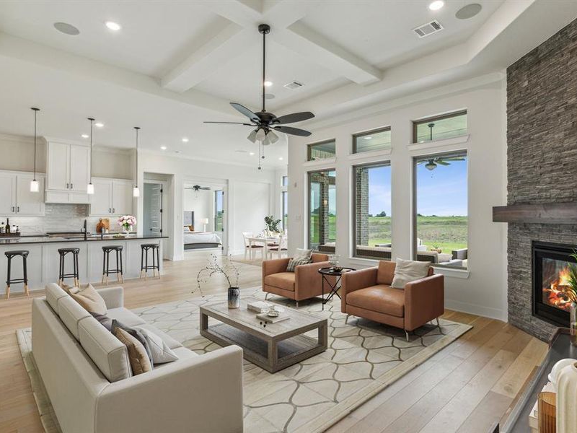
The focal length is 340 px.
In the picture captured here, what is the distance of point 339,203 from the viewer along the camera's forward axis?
21.7 feet

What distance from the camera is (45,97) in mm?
5488

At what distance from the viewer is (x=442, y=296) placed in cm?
417

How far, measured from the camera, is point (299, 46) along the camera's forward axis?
410 cm

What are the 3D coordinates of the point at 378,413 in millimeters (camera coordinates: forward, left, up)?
(2411, -639, -1404)

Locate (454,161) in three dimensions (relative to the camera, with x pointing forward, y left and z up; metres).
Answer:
(5.20, -2.55, 0.85)

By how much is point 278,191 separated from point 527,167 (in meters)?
9.55

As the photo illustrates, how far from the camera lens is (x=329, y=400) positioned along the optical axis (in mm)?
2568

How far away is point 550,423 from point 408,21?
13.2 feet

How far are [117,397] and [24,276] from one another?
19.1ft

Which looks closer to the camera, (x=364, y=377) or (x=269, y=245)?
(x=364, y=377)

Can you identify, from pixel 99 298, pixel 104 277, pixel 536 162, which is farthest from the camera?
pixel 104 277

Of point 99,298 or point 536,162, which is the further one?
point 536,162

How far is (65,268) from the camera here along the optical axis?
664 cm

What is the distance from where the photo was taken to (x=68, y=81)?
4.80 m

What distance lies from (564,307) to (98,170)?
405 inches

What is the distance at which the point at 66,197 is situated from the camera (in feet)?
27.6

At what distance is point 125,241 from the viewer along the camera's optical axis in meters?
7.41

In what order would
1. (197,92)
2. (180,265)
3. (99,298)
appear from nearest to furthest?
(99,298)
(197,92)
(180,265)

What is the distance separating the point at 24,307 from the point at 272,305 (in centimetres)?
417

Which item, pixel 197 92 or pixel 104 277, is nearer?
pixel 197 92

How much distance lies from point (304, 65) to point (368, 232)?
315 centimetres

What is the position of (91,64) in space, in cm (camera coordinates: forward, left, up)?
(472, 274, 211)
